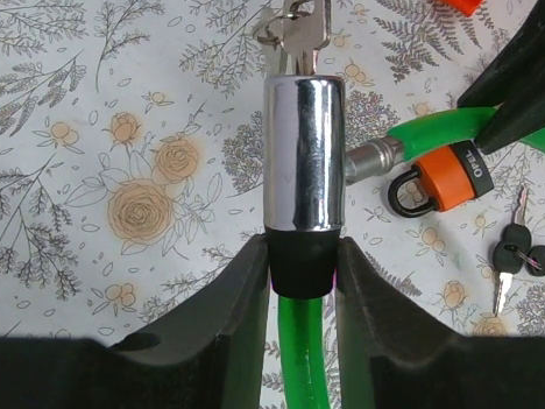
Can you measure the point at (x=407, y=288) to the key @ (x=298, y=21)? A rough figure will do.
roughly 25 centimetres
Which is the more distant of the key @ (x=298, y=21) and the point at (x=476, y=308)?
the point at (x=476, y=308)
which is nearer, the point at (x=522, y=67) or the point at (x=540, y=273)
the point at (x=522, y=67)
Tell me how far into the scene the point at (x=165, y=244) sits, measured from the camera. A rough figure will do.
roughly 32 centimetres
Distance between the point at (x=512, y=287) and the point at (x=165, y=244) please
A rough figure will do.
roughly 25 centimetres
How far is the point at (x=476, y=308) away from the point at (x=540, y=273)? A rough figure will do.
roughly 6 centimetres
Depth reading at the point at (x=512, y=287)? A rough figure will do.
roughly 36 centimetres
